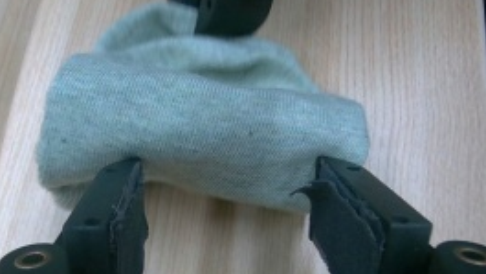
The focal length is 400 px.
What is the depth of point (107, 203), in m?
0.07
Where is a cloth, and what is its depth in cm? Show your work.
Position in the image: (208, 105)
Edges: (47, 104), (362, 109)
Apparent size = sqrt((362 - 47)^2 + (109 - 104)^2) = 315 px
Real size: about 7.3 cm
Depth = focal length * real size / apparent size = 400 * 7.3 / 315 = 9.3 cm
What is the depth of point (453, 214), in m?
0.13
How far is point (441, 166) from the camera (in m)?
0.13
